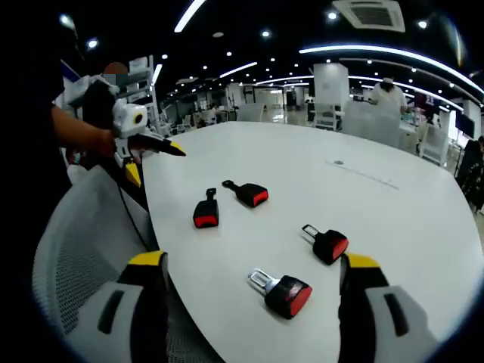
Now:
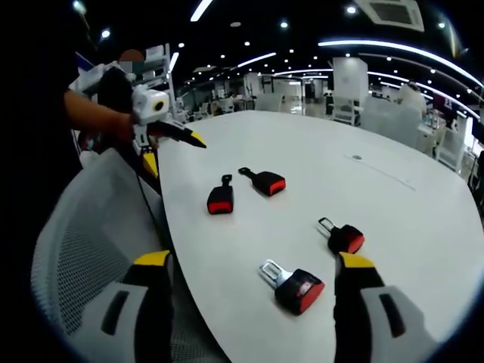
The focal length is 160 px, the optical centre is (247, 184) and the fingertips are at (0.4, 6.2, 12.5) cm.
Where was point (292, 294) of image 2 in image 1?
[281, 299]
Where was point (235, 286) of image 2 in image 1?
[226, 295]
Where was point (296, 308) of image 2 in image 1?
[286, 312]
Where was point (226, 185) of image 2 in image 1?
[211, 199]
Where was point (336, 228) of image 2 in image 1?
[320, 234]
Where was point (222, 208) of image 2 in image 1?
[208, 221]
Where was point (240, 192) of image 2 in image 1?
[225, 205]
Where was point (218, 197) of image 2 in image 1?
[204, 211]
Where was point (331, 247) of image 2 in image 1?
[316, 253]
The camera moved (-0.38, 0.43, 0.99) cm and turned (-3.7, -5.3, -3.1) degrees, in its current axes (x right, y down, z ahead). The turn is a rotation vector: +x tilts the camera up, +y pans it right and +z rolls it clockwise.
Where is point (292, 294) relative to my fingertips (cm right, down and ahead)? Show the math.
Match in image 1: (281, 299)
Lens distortion: too large to triangulate
Depth by eye ≈ 14.4 cm
Right of the camera ≈ 5.1 cm
Down from the camera ≈ 12.3 cm
From the fingertips = (right, down, depth) - fingertips = (5.1, 12.3, 14.4) - (0.4, 6.2, 12.5) = (4.7, 6.1, 1.9) cm
Between the fingers? no
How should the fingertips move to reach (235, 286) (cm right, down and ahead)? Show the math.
Match in image 1: (226, 295)
Lens distortion: too large to triangulate
Depth by eye ≈ 18.4 cm
Right of the camera ≈ -1.5 cm
Down from the camera ≈ 13.7 cm
From the fingertips = (right, down, depth) - fingertips = (-1.5, 13.7, 18.4) - (0.4, 6.2, 12.5) = (-1.9, 7.5, 5.9) cm
Between the fingers? no
